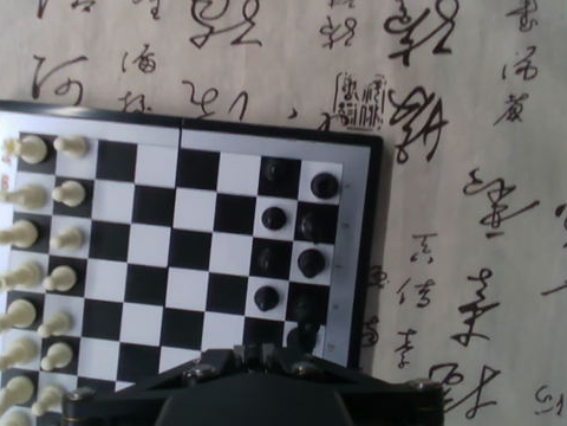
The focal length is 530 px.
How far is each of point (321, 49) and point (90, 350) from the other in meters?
0.22

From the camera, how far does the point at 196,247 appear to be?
29.8cm

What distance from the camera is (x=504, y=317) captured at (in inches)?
12.05

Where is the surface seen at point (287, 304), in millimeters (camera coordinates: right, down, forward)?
(2, 51, 299)

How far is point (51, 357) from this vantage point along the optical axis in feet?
0.97

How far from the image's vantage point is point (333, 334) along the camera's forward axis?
0.30m

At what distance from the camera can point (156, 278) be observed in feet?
0.98

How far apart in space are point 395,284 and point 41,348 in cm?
20.6

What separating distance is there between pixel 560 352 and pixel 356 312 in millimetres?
116

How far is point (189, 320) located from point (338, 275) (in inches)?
3.45

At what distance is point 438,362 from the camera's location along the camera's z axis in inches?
12.14

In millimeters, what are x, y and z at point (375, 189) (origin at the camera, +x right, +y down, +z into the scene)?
(50, -13, 294)

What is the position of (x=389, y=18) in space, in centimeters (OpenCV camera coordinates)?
(5.8, -10.8, 29.8)

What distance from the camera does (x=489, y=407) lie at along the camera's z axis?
30.9 cm

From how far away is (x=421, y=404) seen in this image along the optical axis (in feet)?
0.39

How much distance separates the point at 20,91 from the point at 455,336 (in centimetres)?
28.8

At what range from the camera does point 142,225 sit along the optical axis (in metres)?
0.30

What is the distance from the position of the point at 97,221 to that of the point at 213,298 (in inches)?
3.09
